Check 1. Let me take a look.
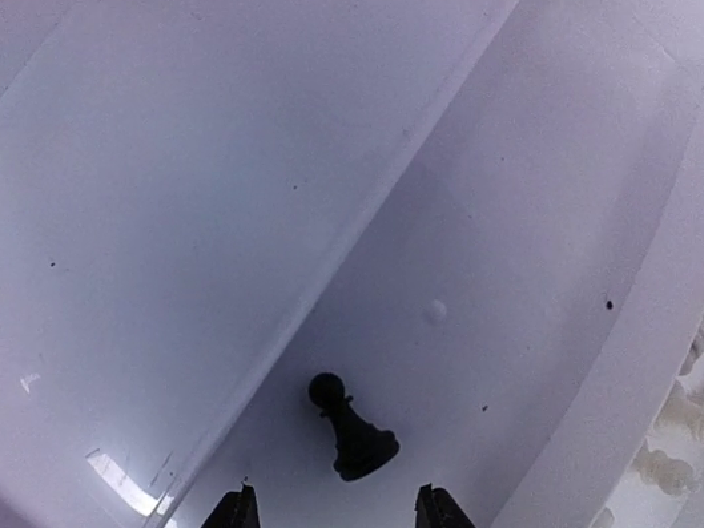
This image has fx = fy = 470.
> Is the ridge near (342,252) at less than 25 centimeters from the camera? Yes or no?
yes
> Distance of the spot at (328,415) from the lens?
about 10.8 centimeters
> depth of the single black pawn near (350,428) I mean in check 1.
about 10.8 centimeters
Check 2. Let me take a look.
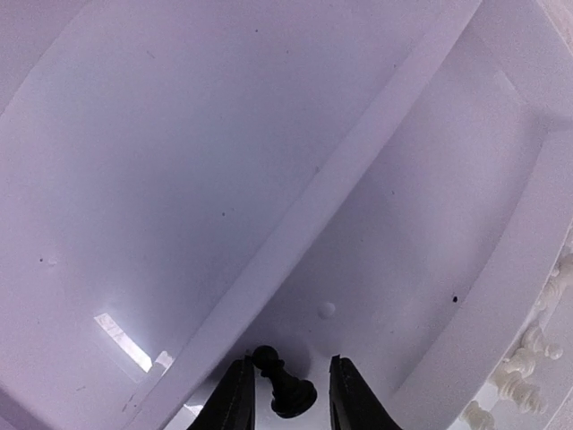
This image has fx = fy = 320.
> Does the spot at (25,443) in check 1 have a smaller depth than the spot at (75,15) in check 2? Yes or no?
no
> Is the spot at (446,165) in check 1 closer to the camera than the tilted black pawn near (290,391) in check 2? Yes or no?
no
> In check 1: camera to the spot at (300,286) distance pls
about 10.9 centimeters
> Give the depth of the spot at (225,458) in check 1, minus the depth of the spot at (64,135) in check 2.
2.6 centimeters
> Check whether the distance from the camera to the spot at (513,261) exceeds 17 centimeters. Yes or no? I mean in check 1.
no
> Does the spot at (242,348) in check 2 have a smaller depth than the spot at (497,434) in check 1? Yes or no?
yes
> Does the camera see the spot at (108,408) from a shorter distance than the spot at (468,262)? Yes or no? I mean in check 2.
yes
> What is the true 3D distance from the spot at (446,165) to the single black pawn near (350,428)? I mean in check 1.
about 6.9 centimeters
